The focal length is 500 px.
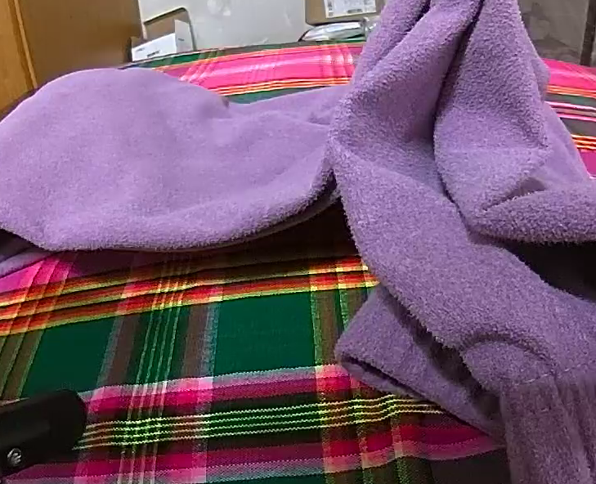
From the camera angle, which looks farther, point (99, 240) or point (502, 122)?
point (99, 240)

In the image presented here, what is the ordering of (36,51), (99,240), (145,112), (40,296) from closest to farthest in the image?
(99,240) → (40,296) → (145,112) → (36,51)

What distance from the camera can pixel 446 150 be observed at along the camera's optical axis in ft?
0.448

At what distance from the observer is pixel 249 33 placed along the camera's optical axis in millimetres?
1472

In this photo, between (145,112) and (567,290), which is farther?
(145,112)

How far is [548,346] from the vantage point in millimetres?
89

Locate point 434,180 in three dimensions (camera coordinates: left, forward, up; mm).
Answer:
(-36, 133, 18)

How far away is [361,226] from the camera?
0.123 metres

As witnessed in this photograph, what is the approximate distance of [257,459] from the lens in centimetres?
12.9

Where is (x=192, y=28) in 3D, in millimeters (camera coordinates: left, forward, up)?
(341, 1485, 696)

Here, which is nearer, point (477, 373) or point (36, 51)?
point (477, 373)

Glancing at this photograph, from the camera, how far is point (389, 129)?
0.460 feet

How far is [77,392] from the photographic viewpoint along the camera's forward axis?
6.20 inches

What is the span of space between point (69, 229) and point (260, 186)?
8.7 cm

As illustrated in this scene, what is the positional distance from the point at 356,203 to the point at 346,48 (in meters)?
0.454

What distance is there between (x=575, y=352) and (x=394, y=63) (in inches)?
3.70

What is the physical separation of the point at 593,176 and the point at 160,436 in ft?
0.867

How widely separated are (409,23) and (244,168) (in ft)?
0.419

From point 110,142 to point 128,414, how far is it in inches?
5.61

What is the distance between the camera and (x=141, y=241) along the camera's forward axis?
0.180 meters

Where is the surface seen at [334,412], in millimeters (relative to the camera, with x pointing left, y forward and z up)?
(-10, 139, -49)

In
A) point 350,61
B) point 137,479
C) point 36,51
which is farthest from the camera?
point 36,51

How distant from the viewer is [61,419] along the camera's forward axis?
0.134m
